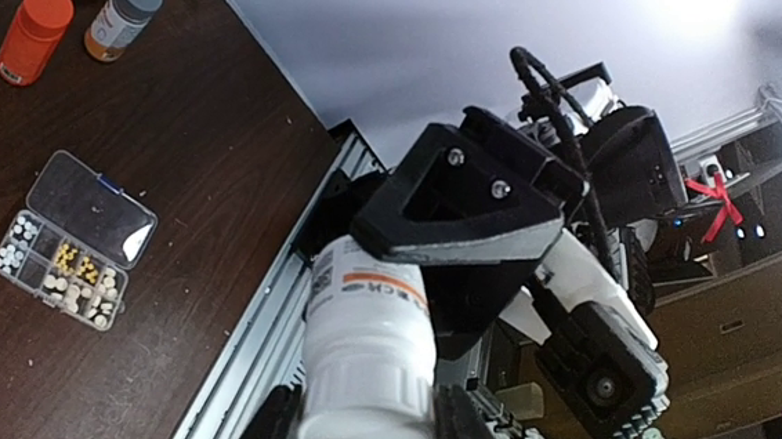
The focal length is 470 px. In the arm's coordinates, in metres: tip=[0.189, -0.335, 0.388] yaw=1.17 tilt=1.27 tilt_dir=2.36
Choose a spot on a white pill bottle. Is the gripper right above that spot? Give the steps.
White pill bottle: pixel (366, 431)
Spot straight below the gripper: (367, 409)
Offset right in the image ≈ -0.009 m
Offset up in the image ≈ -0.006 m
Image right, in the arm's axes = (cos(yaw), sin(yaw)) = (cos(1.17), sin(1.17)) = (0.390, 0.921)
Image up, in the arm's axes = (-sin(yaw), cos(yaw)) = (-0.921, 0.390)
Move = offset right · image right + offset up · image up = -0.009 · (0.390, 0.921) + (-0.006) · (-0.921, 0.390) = (0.002, -0.011) m
Goal = tip + move = (0.189, -0.335) + (0.002, -0.011) = (0.191, -0.346) m
Length of the move = √(0.002² + (-0.011)²) = 0.011 m
Lined up (within 0.02 m)? 0.011 < 0.02, so yes
